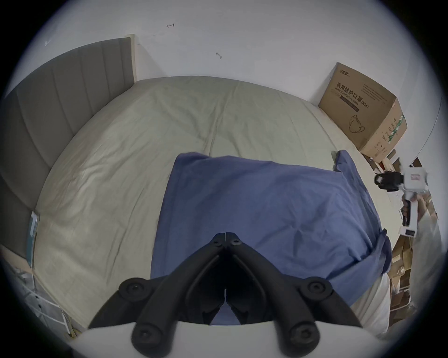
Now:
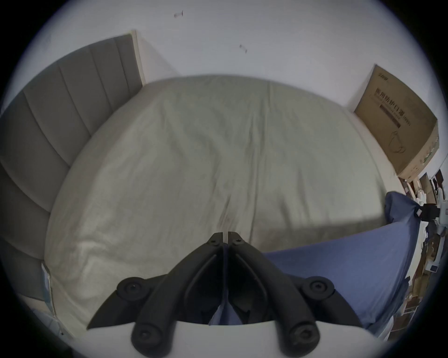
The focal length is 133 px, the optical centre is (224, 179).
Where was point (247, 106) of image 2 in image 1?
[215, 95]
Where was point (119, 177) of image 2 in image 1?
[125, 130]
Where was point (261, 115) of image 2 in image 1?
[225, 99]
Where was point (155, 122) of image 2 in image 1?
[150, 102]
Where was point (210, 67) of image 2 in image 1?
[191, 69]
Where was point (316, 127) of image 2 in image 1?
[268, 107]
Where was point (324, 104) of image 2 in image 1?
[285, 97]
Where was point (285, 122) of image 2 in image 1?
[242, 103]
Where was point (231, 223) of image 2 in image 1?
[197, 143]
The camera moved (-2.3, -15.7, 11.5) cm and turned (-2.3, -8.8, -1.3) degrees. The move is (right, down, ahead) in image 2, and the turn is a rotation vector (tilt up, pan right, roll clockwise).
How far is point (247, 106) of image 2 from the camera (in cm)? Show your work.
Same point in image 1: (215, 95)
Lens distortion: too large to triangulate
Estimated depth: about 36.1 cm
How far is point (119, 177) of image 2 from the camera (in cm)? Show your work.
Same point in image 1: (125, 130)
Lens distortion: too large to triangulate
Estimated depth: about 21.4 cm
